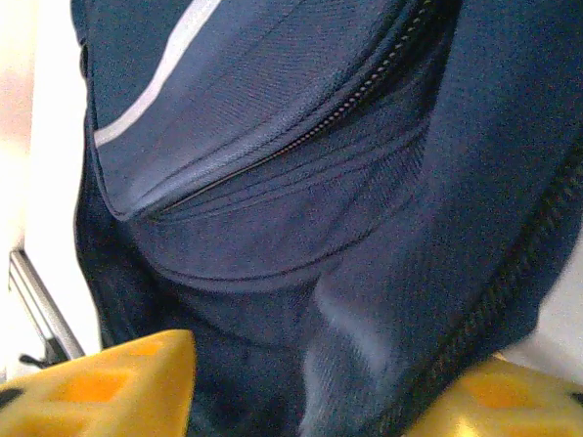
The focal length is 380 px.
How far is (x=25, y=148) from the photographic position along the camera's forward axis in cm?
57.9

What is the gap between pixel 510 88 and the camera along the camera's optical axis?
0.233 feet

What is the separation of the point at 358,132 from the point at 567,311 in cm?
9.8

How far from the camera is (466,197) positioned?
0.073 metres

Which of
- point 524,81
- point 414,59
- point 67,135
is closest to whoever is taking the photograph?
point 524,81

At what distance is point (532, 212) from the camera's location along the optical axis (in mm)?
72

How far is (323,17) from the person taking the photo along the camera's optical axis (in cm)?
10.8

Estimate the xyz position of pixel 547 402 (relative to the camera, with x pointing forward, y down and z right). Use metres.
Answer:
(0.063, 0.030, 0.041)

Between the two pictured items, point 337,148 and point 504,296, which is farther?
point 337,148

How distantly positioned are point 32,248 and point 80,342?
19.2 centimetres

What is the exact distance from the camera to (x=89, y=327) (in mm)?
434

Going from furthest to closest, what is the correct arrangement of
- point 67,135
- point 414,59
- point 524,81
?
1. point 67,135
2. point 414,59
3. point 524,81

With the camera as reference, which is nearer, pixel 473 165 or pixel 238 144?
pixel 473 165

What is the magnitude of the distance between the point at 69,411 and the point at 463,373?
0.067 metres

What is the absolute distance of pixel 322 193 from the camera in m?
0.139

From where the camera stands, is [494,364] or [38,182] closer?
[494,364]

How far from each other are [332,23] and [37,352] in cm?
66.4

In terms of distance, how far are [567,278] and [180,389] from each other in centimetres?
13.3

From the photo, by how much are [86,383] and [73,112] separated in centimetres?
42.4

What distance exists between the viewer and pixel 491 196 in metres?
0.072

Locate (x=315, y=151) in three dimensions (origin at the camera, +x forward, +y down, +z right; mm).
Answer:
(135, -24, 8)

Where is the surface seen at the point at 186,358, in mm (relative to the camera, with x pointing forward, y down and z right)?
(93, 34, -26)

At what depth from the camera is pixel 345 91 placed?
0.108 m
